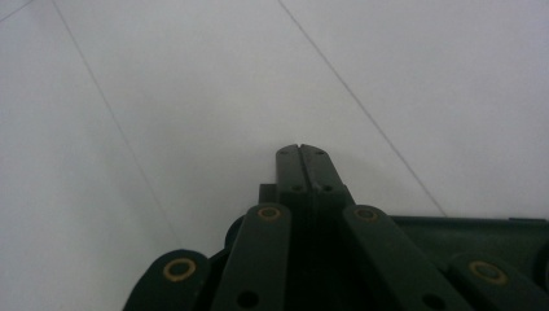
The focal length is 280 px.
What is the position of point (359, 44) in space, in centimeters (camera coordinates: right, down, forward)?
(3.6, -4.7, 11.8)

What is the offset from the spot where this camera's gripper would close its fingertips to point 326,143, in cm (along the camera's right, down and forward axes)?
(1.2, -1.1, 0.0)

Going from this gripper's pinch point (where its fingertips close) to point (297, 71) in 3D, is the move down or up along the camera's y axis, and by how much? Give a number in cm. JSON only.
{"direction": "up", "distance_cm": 4.2}

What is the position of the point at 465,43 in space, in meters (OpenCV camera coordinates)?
(0.077, -0.045, 0.113)

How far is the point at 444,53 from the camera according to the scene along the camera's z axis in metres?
0.113

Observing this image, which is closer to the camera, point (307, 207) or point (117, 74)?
point (307, 207)

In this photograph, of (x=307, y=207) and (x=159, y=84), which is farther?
(x=159, y=84)

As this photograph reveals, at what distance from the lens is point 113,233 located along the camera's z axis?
11.7cm

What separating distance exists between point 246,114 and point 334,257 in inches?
2.68

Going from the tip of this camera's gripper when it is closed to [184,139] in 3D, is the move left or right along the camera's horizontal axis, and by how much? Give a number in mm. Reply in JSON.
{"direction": "left", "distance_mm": 47}

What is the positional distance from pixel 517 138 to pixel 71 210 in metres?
0.182

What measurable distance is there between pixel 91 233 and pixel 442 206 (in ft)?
0.461

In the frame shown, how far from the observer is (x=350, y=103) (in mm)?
114

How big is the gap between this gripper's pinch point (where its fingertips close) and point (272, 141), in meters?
0.016

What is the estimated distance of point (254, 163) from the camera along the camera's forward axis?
115 millimetres

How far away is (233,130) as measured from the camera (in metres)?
0.118

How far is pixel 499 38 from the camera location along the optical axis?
11.2 centimetres

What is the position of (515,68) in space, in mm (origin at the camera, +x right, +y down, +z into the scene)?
(94, -34, 109)

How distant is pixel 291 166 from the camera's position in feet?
0.283

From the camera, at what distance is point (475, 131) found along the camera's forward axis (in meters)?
0.106

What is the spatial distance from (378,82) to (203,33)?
80mm

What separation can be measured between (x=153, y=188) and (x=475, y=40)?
14.5cm

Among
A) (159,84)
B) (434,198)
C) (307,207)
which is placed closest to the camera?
(307,207)

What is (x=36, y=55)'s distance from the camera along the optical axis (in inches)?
5.43

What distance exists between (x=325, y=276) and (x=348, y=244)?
0.015m

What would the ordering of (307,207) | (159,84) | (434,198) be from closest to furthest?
(307,207) → (434,198) → (159,84)

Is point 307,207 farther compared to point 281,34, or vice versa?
point 281,34
